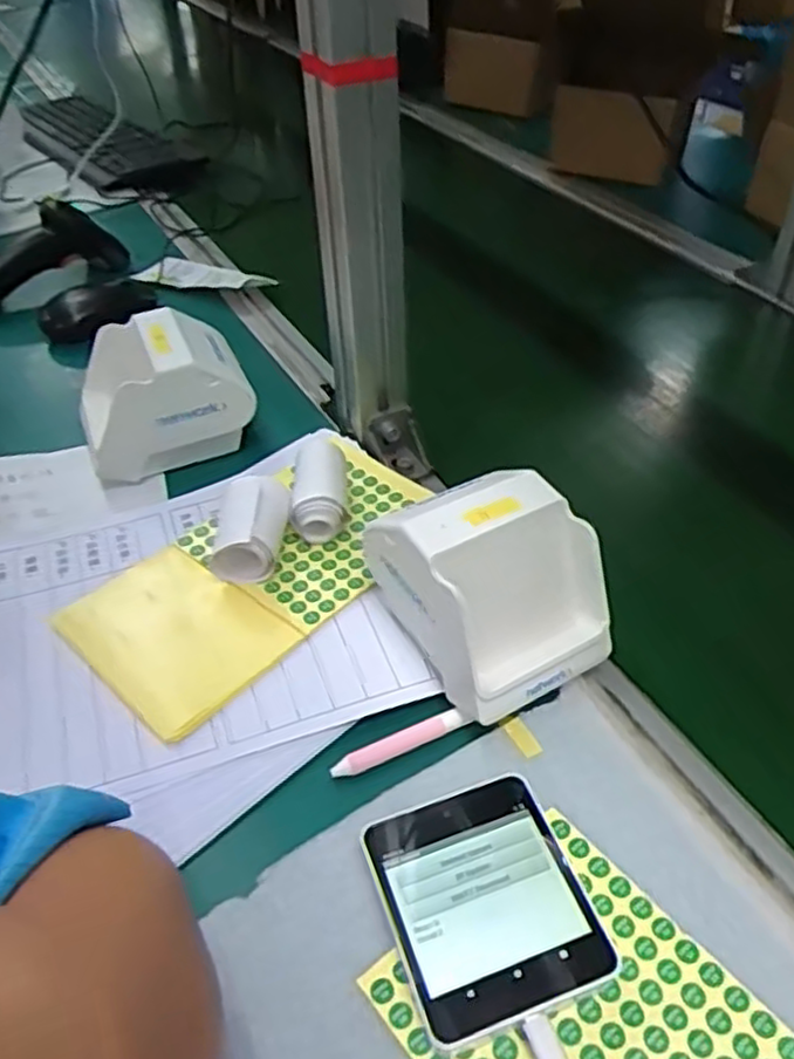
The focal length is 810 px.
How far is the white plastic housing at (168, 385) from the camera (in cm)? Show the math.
Endpoints: (163, 307), (163, 474)
Physical span ≈ 12.3 cm
Span in pixels = 474 − 307 = 167 px
Distance from the camera = focal length × physical span ÷ span in pixels = 810 × 12.3 ÷ 167 = 59.7 cm
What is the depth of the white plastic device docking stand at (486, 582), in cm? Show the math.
Endpoints: (445, 490), (557, 689)
Physical span ≈ 12.2 cm
Span in pixels = √((557 − 445)² + (689 − 490)²) = 228 px
Distance from the camera = focal length × physical span ÷ span in pixels = 810 × 12.2 ÷ 228 = 43.3 cm
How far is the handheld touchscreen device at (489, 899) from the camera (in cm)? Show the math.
Endpoints: (462, 790), (560, 1058)
Physical span ≈ 12.6 cm
Span in pixels = √((560 − 462)² + (1058 − 790)²) = 285 px
Distance from the camera = focal length × physical span ÷ span in pixels = 810 × 12.6 ÷ 285 = 35.8 cm
